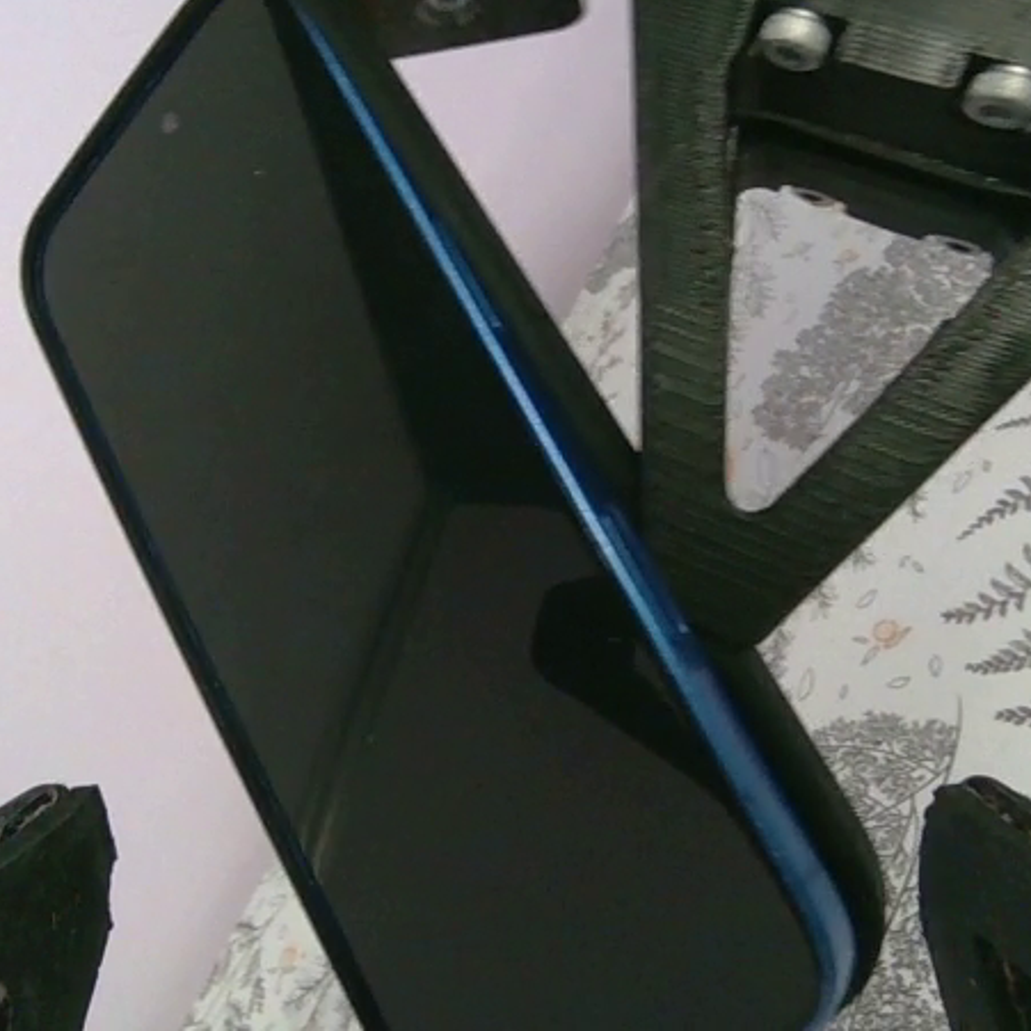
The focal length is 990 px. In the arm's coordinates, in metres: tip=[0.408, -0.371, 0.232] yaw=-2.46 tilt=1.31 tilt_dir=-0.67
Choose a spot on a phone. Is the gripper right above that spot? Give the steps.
Phone: pixel (558, 865)
Where the gripper would land: (674, 923)
Gap right in the picture ≈ -0.012 m
Gap up in the picture ≈ 0.009 m
Picture right, in the arm's axes = (cos(yaw), sin(yaw)) = (cos(-2.46), sin(-2.46)) = (-0.777, -0.630)
Picture up, in the arm's axes = (-sin(yaw), cos(yaw)) = (0.630, -0.777)
Move = gap right × picture right + gap up × picture up = -0.012 × (-0.777, -0.630) + 0.009 × (0.630, -0.777) = (0.015, 0.001) m
New position = tip + move = (0.408, -0.371) + (0.015, 0.001) = (0.423, -0.370) m
Distance to move = √(0.015² + 0.001²) = 0.015 m
Lined up (within 0.02 m)? 0.015 < 0.02, so yes
